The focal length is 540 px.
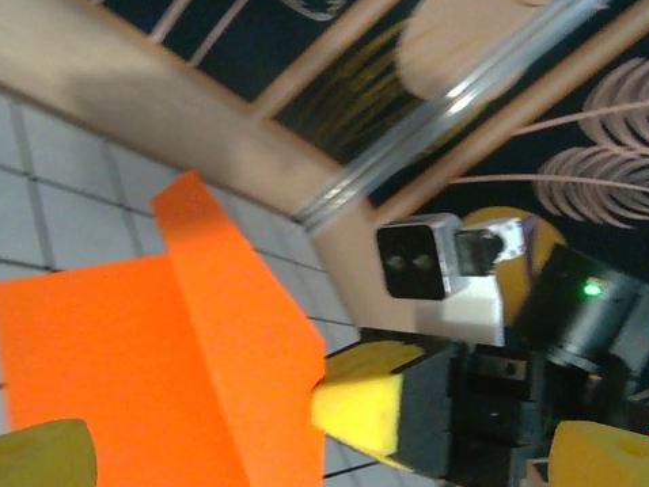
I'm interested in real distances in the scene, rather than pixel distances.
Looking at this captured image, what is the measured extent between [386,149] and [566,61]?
298 mm

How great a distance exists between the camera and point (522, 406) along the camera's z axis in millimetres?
240

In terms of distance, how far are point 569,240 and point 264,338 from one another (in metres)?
0.655

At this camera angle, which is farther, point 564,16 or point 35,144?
point 564,16

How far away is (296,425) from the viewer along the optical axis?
0.706 ft

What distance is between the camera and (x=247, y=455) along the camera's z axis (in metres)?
0.207

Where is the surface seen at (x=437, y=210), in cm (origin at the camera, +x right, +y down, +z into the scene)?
(17.9, -5.1, 85.8)

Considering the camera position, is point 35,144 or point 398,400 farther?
point 35,144

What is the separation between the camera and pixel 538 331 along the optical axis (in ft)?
1.021

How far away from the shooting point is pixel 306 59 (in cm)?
68.4

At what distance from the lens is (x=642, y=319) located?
29.9 centimetres

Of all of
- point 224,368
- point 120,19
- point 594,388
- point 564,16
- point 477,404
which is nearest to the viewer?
point 224,368

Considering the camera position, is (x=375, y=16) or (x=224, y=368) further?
(x=375, y=16)

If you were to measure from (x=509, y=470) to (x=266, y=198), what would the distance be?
67.6cm

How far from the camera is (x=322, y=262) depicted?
2.954 feet

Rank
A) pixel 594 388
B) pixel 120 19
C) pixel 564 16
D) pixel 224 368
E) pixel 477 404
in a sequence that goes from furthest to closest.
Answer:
pixel 564 16 > pixel 120 19 > pixel 594 388 > pixel 477 404 > pixel 224 368

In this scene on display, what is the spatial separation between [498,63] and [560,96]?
108 millimetres

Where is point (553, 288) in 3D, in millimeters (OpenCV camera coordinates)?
(132, 26, 312)

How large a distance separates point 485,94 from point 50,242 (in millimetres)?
682

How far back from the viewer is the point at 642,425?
0.974ft

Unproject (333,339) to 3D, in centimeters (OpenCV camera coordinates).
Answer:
(1.2, 13.2, 73.4)

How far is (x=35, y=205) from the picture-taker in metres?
0.440

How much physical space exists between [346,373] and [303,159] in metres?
0.635
